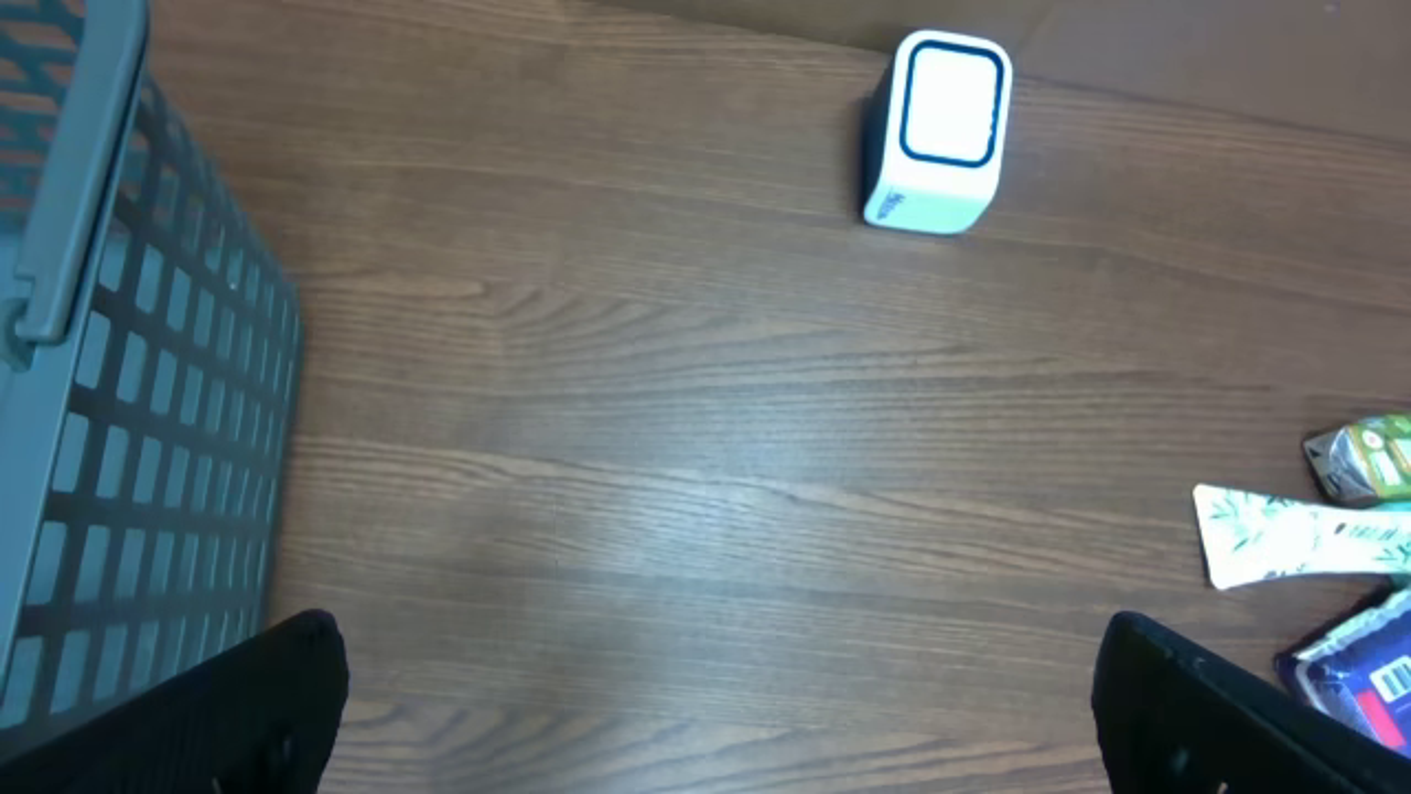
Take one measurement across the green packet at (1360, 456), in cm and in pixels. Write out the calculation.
Physical size ≈ 6.1 cm
Edges: (1355, 424), (1368, 505)
Size in pixels = √((1368 − 1355)² + (505 − 424)²) = 82 px
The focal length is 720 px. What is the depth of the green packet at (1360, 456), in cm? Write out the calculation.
Distance from the camera = focal length × physical size / size in pixels = 720 × 6.1 / 82 = 53.6 cm
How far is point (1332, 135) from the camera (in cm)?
65.0
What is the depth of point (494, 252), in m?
0.522
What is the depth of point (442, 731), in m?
0.449
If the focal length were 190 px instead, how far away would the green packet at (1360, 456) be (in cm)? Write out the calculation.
Distance from the camera = focal length × physical size / size in pixels = 190 × 6.1 / 82 = 14.1 cm
